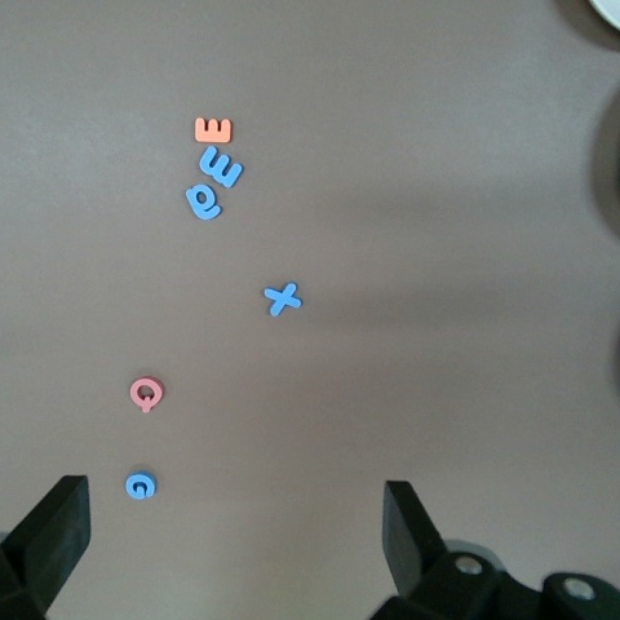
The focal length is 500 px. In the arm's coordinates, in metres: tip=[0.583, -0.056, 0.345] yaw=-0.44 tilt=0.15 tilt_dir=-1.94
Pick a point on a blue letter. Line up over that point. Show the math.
Blue letter: at (215, 168)
Spot straight below the gripper: (254, 296)
Gap right in the image ≈ -0.033 m
Gap up in the image ≈ 0.124 m
Image right, in the arm's axes = (cos(yaw), sin(yaw)) = (cos(-0.44), sin(-0.44)) = (0.905, -0.426)
Image up, in the arm's axes = (-sin(yaw), cos(yaw)) = (0.426, 0.905)
Move = gap right × image right + gap up × image up = -0.033 × (0.905, -0.426) + 0.124 × (0.426, 0.905) = (0.023, 0.126) m
New position = tip + move = (0.583, -0.056) + (0.023, 0.126) = (0.606, 0.070) m
Distance to move = √(0.023² + 0.126²) = 0.128 m
Lined up before the move (within 0.02 m)? 0.128 ≥ 0.02, so no
